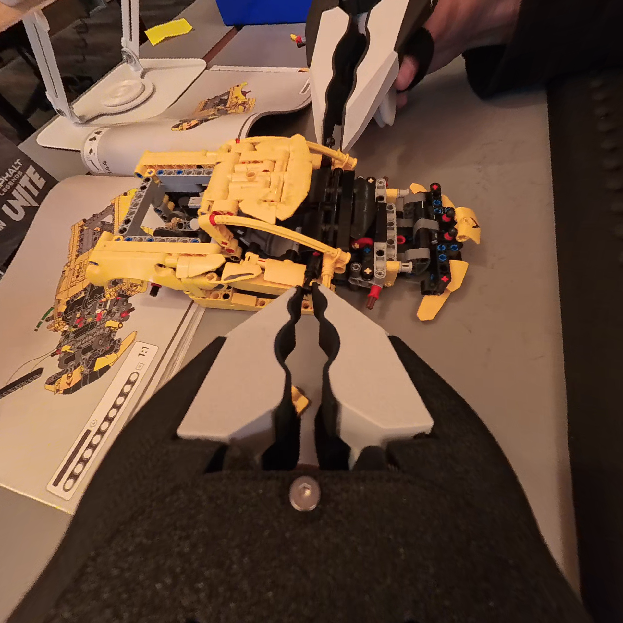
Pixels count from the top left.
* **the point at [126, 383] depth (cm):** 18.1
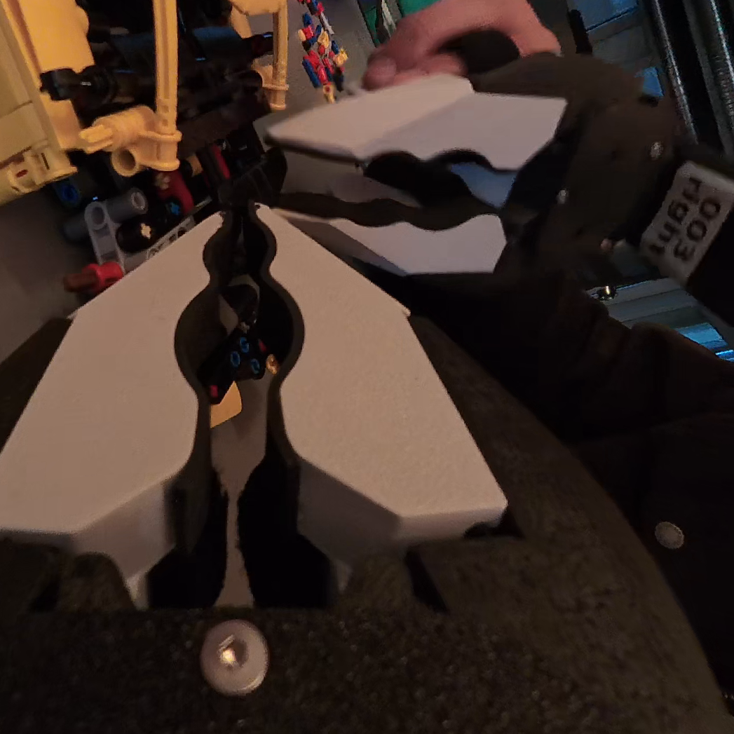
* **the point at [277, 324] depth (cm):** 10.4
